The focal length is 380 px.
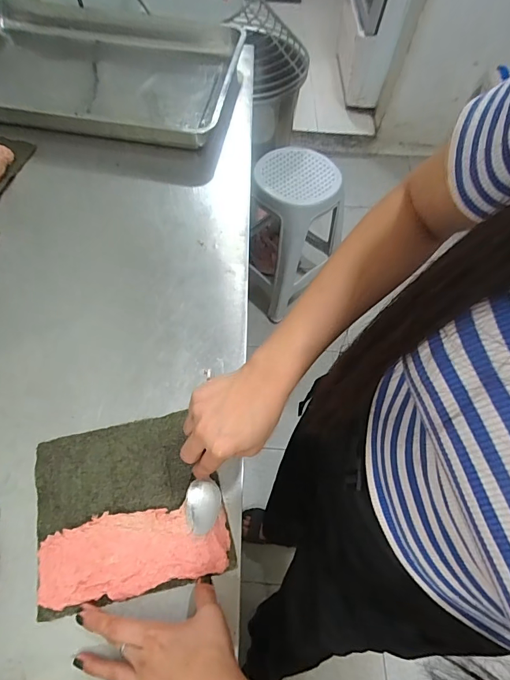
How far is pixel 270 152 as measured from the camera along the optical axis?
4.165 feet

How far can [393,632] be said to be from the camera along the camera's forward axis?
1.364 feet

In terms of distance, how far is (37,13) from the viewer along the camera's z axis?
88.4cm

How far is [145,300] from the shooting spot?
1.766 ft

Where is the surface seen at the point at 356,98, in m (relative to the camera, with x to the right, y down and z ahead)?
(0.462, -1.128, 2.004)

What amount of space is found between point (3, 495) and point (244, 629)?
86.6 centimetres

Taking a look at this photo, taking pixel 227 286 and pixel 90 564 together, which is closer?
pixel 90 564

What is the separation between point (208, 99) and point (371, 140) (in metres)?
1.390

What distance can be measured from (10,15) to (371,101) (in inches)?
64.61

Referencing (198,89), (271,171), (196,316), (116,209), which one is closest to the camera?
(196,316)

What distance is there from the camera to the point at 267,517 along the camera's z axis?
1028 mm

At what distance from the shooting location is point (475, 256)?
0.536ft

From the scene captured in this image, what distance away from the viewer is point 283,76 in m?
1.194

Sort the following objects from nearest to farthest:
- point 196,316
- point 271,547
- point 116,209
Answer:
point 196,316 < point 116,209 < point 271,547

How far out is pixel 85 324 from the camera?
0.506 m

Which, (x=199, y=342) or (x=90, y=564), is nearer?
(x=90, y=564)

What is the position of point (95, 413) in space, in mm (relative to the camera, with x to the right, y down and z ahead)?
(-195, 91, 443)

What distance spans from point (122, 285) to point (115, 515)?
319 mm

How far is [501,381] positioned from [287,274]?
126.6 centimetres

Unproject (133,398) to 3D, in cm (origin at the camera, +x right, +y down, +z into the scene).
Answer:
(-15.3, 7.3, 45.8)

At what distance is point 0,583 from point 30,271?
0.406 meters

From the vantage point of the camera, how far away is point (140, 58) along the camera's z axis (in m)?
0.915

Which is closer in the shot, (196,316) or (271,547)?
(196,316)
